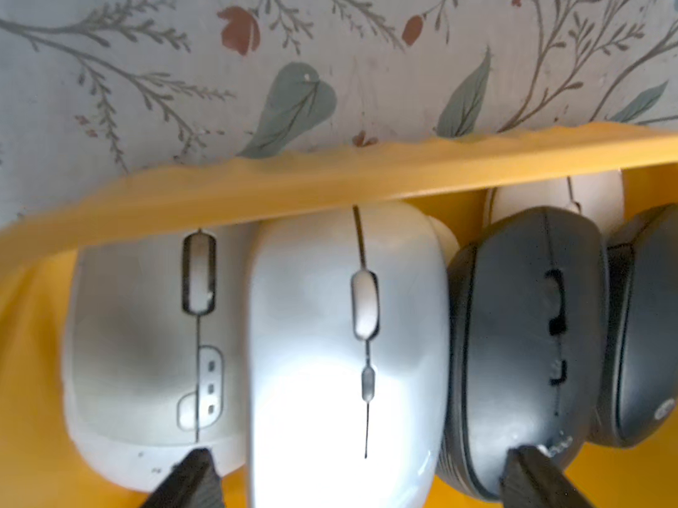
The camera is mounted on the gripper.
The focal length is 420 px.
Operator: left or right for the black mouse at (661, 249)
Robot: right
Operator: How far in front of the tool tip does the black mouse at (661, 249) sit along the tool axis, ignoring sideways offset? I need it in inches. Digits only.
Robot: 2.1
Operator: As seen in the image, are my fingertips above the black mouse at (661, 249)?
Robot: no
